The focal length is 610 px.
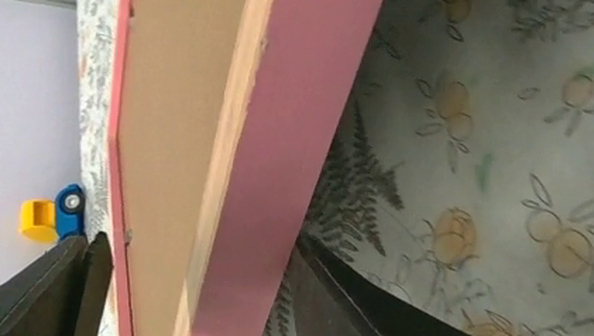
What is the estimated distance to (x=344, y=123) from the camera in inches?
9.97

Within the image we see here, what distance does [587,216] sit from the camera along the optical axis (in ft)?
0.541

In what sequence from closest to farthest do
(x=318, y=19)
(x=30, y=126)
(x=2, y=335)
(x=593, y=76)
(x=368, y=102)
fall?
(x=2, y=335), (x=318, y=19), (x=593, y=76), (x=368, y=102), (x=30, y=126)

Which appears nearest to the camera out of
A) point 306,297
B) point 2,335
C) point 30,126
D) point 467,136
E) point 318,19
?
point 2,335

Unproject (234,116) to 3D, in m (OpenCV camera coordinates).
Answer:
(-0.013, -0.010, 0.122)

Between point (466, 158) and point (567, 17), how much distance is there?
0.049 m

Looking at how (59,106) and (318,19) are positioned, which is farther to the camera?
(59,106)

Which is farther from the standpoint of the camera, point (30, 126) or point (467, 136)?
point (30, 126)

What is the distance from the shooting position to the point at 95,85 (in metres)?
0.638

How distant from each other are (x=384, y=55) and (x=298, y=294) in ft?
0.397

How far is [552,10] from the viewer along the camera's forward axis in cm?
17.7

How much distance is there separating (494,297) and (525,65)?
6.7cm

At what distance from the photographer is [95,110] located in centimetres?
63.1

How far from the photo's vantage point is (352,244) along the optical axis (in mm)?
243

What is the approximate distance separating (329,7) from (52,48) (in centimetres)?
75.9

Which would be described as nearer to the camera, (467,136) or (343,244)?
(467,136)

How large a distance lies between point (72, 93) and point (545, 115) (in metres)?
0.697

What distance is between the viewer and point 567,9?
0.173 meters

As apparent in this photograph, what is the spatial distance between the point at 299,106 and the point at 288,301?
175 millimetres

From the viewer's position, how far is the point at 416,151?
21.7 centimetres

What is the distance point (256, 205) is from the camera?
0.131 meters

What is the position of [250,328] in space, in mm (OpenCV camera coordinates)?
(-12, 40, 153)

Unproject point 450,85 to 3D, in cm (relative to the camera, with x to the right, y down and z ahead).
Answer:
(4.8, -2.7, 20.6)
